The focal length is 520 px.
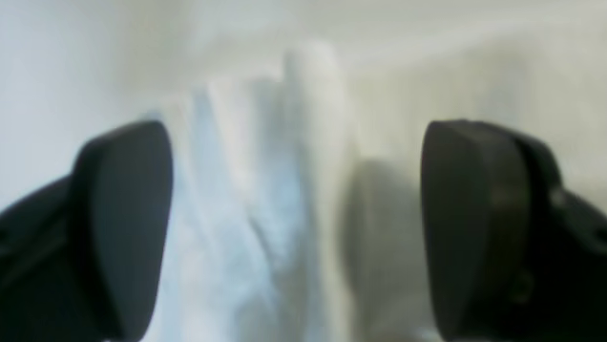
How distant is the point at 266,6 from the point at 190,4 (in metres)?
0.022

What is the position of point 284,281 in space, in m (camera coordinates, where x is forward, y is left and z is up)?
(0.144, 0.005, -0.031)

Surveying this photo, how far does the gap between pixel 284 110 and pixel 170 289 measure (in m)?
0.062

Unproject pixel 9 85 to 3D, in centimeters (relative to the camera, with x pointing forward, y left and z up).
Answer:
(15.7, 8.8, 2.6)

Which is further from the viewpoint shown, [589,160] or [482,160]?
[589,160]

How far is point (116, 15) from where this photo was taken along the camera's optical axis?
0.496 ft

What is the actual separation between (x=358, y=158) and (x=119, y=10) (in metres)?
0.081

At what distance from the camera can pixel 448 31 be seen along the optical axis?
5.50 inches

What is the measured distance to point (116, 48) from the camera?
15.2 cm

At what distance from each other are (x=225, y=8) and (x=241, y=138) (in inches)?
1.46

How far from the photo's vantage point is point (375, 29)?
0.142 metres

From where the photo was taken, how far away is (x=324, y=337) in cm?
13.4

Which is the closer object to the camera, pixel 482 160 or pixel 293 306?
pixel 482 160

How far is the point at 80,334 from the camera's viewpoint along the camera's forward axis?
85 millimetres

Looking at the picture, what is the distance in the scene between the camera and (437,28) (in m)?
0.140

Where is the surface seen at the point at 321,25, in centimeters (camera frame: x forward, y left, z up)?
(14.4, -0.5, 4.0)

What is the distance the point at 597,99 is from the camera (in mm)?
135

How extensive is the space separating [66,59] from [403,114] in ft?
0.324

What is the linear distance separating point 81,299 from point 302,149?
0.073 m

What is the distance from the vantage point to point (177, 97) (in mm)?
149
